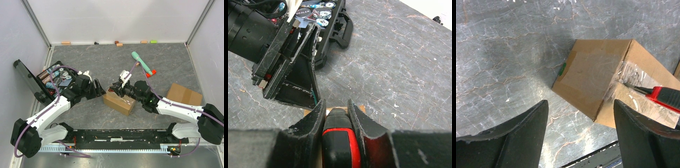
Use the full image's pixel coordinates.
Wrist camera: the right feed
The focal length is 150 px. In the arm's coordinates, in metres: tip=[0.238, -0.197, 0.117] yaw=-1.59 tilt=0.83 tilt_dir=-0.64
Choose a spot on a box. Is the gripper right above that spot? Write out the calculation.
Box: pixel (589, 77)
Spot straight below the gripper: (543, 82)
Offset right in the picture: about 0.030 m
Offset up in the picture: about 0.019 m
Picture right, in the arm's axes = (cos(yaw), sin(yaw)) = (cos(-1.59), sin(-1.59)) = (-0.019, -1.000)
Picture up, in the arm's axes = (-sin(yaw), cos(yaw)) = (1.000, -0.019)
Move = offset right * picture right + offset up * picture up = 0.030 * (-0.019, -1.000) + 0.019 * (1.000, -0.019) = (0.018, -0.030) m
Goal = tip + move = (0.238, -0.197) + (0.018, -0.030) = (0.256, -0.227) m
Distance to move = sqrt(0.018^2 + (-0.030)^2) = 0.035 m
Lined up (within 0.02 m)? 0.035 >= 0.02, so no
